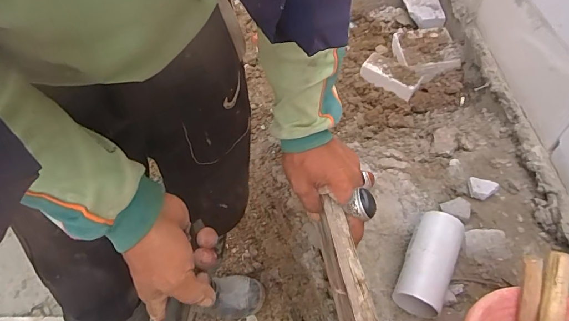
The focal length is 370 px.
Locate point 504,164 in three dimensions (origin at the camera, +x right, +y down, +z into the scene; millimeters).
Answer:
(565, 11, 956)

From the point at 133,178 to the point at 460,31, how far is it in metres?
1.349

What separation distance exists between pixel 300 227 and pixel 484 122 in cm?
63.7

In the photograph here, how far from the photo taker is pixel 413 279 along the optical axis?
2.311ft

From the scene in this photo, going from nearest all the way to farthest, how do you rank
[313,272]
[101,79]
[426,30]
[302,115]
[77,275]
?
[101,79]
[302,115]
[77,275]
[313,272]
[426,30]

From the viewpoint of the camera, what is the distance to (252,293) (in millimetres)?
918

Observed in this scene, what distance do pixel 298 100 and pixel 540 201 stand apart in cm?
73.5

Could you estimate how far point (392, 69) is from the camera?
128.8 cm

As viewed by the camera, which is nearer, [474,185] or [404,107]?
[474,185]

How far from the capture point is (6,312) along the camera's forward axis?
0.967 meters

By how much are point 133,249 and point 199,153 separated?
22.4 centimetres

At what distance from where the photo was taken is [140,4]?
28.0 cm

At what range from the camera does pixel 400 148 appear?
40.42 inches

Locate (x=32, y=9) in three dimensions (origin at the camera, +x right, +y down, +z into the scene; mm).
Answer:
(-158, -95, 234)

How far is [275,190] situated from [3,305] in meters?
0.775

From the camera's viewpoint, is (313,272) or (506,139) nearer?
(313,272)

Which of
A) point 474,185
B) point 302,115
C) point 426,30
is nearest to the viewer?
point 302,115

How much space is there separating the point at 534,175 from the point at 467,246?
0.267m

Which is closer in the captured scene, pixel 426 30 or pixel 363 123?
pixel 363 123

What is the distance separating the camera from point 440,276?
698 millimetres

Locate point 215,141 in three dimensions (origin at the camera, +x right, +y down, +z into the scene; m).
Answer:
(-0.096, -0.027, 0.521)

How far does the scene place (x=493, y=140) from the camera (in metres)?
1.025

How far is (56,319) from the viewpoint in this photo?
0.943m
